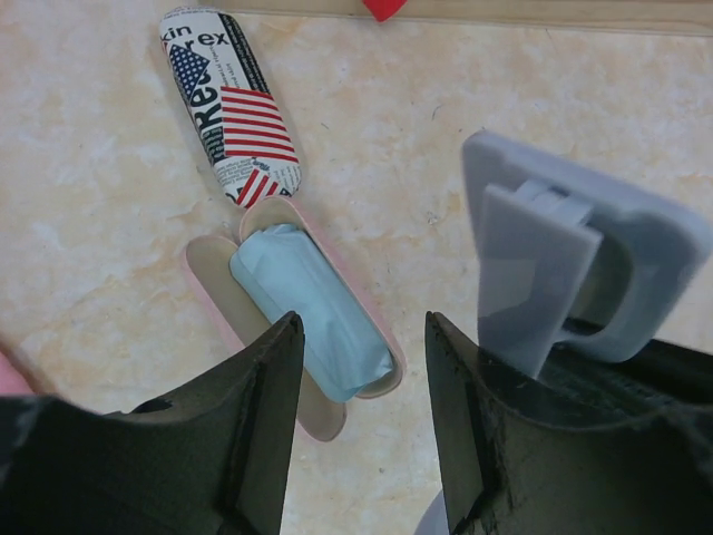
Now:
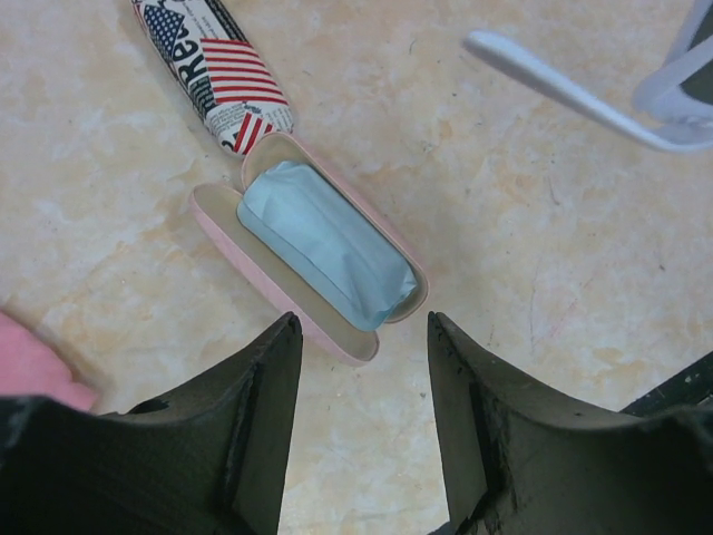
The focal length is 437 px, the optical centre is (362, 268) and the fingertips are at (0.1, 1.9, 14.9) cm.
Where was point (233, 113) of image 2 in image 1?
[240, 167]
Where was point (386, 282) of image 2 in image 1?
[363, 358]
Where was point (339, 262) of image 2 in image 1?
[322, 328]
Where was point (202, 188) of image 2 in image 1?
[196, 242]
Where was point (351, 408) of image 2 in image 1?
[309, 474]
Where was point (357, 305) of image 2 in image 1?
[332, 375]
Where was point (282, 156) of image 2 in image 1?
[282, 216]
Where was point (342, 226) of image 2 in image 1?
[329, 295]
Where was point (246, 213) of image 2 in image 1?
[238, 266]
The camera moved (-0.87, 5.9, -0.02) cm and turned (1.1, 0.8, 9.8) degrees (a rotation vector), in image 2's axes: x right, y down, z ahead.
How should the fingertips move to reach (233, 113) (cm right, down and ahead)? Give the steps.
Match in image 1: (240, 167)
Lens distortion: small
With the camera's turn undone = (240, 167) rotated by (-1.1, -0.8, -9.8) degrees = (219, 198)
Parallax in y = 198 - 113 = 85 px
Pixels from centre = 198 - 268 = -70 px
Depth = (focal length · move down - pixels from centre · move ahead) / parallax = (437 · 5.9 - (-70) · (-0.02)) / 85 = (2578.3 - 1.4) / 85 = 2576.9 / 85 = 30.3 cm
Right of the camera = (x - centre x) · depth / focal length = (233 - 362) · 30.3 / 437 = -8.9 cm
Down from the camera = (y - centre y) · depth / focal length = (113 - 268) · 30.3 / 437 = -10.7 cm
From the fingertips = (right, down, depth) - fingertips = (-8.9, -10.7, 30.3) - (0.1, 1.9, 14.9) = (-9.0, -12.6, 15.4) cm
If I closed now, would that point be between the fingertips? no
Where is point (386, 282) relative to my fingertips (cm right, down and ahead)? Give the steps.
Match in image 1: (363, 358)
Lens distortion: small
With the camera's turn undone = (363, 358) rotated by (-1.1, -0.8, -9.8) degrees = (373, 366)
Parallax in y = 366 - 282 = 84 px
Pixels from centre = 366 - 268 = 98 px
Depth = (focal length · move down - pixels from centre · move ahead) / parallax = (437 · 5.9 - 98 · (-0.02)) / 84 = (2578.3 - (-1.96)) / 84 = 2580.26 / 84 = 30.7 cm
Right of the camera = (x - centre x) · depth / focal length = (386 - 362) · 30.7 / 437 = 1.7 cm
Down from the camera = (y - centre y) · depth / focal length = (282 - 268) · 30.7 / 437 = 1.0 cm
From the fingertips = (right, down, depth) - fingertips = (1.7, 1.0, 30.7) - (0.1, 1.9, 14.9) = (1.6, -0.9, 15.8) cm
If I closed now, would that point be between the fingertips? no
